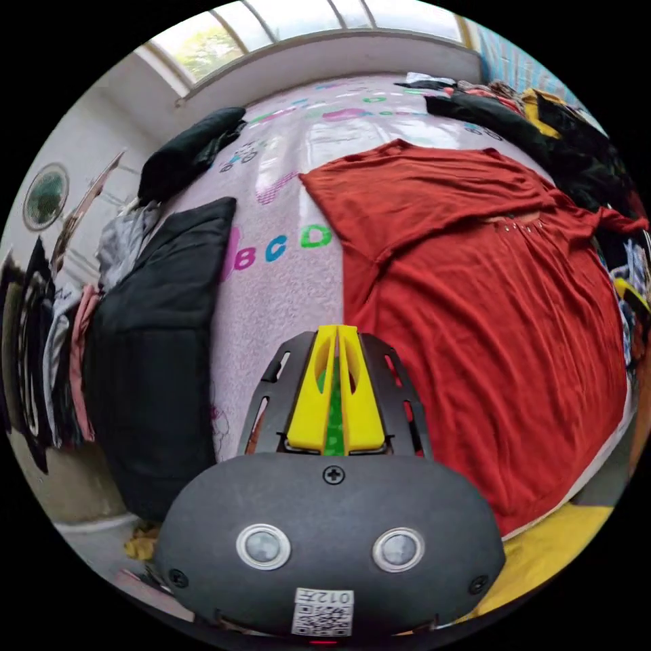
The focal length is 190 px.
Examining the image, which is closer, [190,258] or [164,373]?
[164,373]

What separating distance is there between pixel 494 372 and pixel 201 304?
18.78 inches

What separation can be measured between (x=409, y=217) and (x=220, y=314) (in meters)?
0.39

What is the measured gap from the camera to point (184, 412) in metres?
0.24

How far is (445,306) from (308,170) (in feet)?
1.45

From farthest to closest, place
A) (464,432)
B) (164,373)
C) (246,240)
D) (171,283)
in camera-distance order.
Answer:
(246,240) > (171,283) > (164,373) > (464,432)

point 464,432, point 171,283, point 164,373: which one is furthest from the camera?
point 171,283

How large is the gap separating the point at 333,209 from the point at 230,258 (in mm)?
240

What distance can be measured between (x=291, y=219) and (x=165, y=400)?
39.5cm

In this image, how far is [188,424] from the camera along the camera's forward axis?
243mm

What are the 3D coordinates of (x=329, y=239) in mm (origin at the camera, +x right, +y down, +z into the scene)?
(3, -152, 300)

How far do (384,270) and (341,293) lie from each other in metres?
0.08

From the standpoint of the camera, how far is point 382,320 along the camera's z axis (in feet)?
0.85

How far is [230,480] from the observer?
0.04m

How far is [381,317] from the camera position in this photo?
0.26 metres

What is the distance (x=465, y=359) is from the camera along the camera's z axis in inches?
8.59

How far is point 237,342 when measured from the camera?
316mm

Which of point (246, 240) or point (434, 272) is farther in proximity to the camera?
point (246, 240)

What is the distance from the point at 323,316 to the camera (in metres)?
0.27

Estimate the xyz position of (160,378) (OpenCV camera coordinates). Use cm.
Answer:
(-27.5, 7.9, 23.6)

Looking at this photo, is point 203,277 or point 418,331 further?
point 203,277

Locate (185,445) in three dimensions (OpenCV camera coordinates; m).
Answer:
(-0.236, 0.192, 0.229)

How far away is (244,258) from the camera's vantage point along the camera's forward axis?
35.6 cm
